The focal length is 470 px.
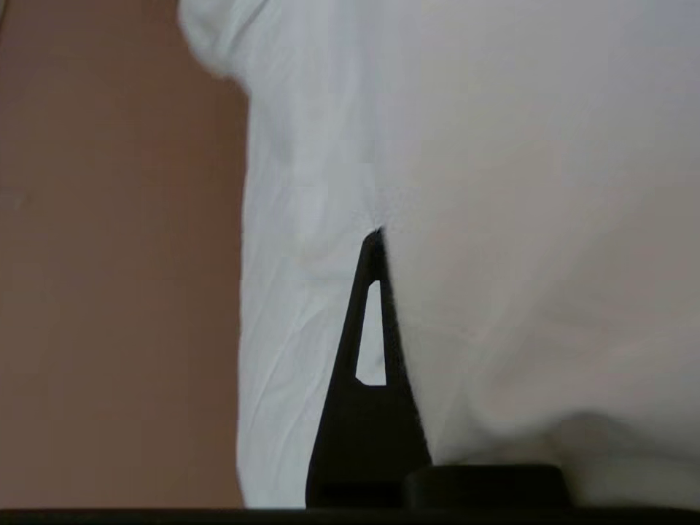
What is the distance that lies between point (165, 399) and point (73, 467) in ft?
0.924

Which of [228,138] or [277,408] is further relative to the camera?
[228,138]

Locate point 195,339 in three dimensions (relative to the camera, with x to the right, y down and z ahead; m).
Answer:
(-0.506, 0.256, 1.578)

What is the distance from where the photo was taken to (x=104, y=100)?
5.402 feet

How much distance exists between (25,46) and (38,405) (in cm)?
111.4

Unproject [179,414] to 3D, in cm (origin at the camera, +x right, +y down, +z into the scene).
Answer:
(-52.4, 47.1, 147.5)

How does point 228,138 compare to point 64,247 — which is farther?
point 228,138

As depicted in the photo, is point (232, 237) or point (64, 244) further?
point (232, 237)

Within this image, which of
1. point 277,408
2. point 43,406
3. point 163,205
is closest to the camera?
point 277,408

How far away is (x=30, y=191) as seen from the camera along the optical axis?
1427 mm

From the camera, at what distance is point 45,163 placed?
147.4 cm

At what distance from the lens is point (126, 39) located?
5.780ft

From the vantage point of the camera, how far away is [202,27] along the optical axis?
0.894m

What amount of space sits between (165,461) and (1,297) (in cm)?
64.2

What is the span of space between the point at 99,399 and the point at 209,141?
0.986m

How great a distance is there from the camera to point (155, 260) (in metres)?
1.580

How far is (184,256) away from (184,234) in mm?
80

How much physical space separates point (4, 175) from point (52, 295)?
37.6cm

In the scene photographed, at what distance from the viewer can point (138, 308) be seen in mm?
1504

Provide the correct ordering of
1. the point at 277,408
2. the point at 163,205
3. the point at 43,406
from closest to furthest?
1. the point at 277,408
2. the point at 43,406
3. the point at 163,205

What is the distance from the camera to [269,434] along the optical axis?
699 mm

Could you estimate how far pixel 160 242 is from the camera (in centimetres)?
160.5

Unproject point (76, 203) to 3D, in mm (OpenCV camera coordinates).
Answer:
(-840, -179, 1491)
